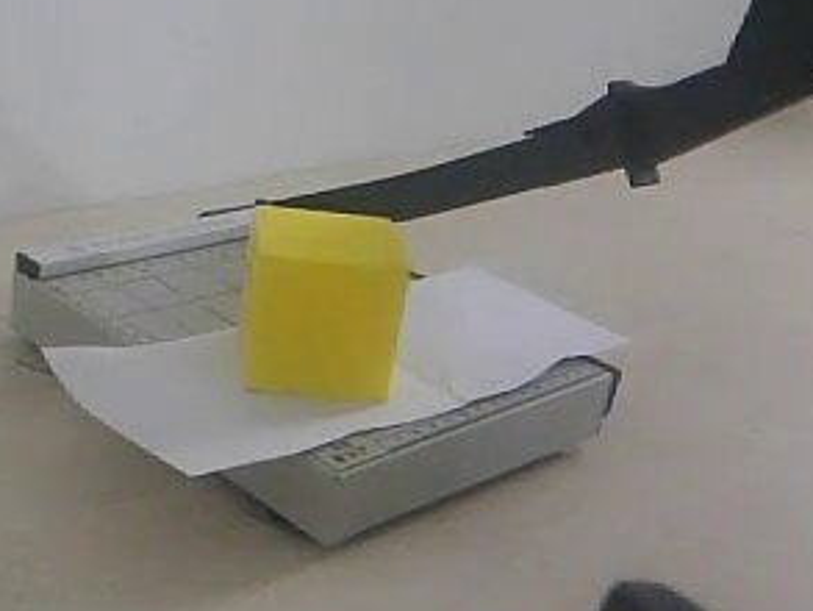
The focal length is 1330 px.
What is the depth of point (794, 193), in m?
1.01
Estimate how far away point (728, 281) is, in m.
0.83
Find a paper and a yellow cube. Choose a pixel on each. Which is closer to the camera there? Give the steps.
Paper: at (481, 337), depth ~ 62.3 cm
Yellow cube: at (326, 290), depth ~ 53.4 cm
Depths: 53.4 < 62.3
Closer to the camera: yellow cube
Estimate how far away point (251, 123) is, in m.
0.89
